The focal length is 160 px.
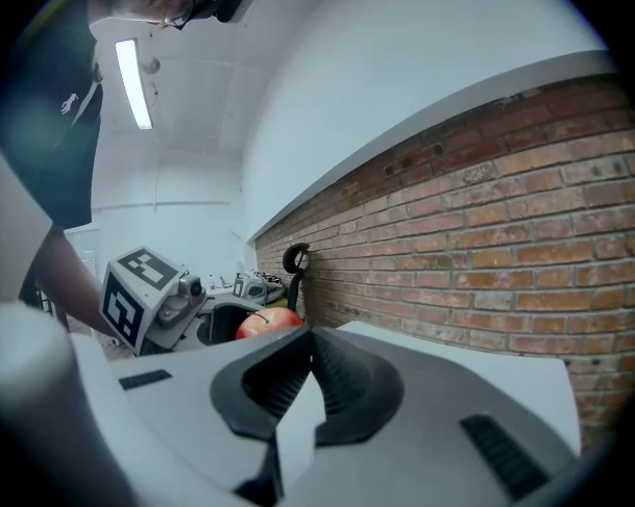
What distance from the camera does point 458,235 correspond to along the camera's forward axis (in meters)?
0.355

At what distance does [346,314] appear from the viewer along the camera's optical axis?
2.505ft

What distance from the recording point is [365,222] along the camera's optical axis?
63.6 centimetres

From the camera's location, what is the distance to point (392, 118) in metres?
0.338

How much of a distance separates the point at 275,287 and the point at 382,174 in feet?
3.488

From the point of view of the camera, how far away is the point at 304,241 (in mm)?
1061

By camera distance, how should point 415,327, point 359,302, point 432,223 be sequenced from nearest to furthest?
point 432,223, point 415,327, point 359,302

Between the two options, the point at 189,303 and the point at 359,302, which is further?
the point at 359,302

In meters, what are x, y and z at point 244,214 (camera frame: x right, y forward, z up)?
(-1.067, 2.161, 0.562)

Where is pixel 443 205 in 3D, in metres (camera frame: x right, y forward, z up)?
(0.371, 0.380, 0.141)

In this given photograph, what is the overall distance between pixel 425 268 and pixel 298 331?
497 mm

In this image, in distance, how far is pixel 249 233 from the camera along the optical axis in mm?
1925

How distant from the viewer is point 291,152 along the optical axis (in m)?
0.849

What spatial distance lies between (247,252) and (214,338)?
91.13 inches

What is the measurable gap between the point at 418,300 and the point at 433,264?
0.429 ft

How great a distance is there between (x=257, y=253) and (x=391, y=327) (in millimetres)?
2117

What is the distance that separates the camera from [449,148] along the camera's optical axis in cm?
32.8

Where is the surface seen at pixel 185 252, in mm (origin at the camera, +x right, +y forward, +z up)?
(-1818, 1812, 11)

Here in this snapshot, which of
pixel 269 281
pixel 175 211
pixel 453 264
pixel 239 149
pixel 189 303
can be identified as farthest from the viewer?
pixel 239 149

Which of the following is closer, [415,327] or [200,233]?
[415,327]

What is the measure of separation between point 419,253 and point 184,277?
1.879 feet

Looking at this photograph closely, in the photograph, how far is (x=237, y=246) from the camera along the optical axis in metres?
2.266
